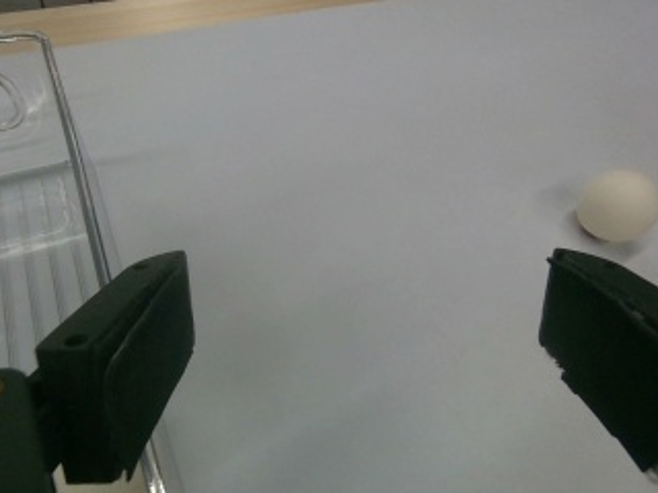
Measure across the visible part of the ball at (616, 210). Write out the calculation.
Physical span ≈ 4.0 cm
Opposite edges: (614, 243), (620, 170)
Span in pixels = √((620 - 614)² + (243 - 170)²) = 73 px
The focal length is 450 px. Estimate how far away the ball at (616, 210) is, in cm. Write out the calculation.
Distance = focal length × physical span / span in pixels = 450 × 4.0 / 73 = 24.7 cm
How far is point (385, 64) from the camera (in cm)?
33.8
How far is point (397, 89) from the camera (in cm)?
32.2
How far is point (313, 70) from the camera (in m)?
0.322
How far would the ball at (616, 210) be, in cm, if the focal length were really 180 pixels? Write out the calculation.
Distance = focal length × physical span / span in pixels = 180 × 4.0 / 73 = 9.9 cm
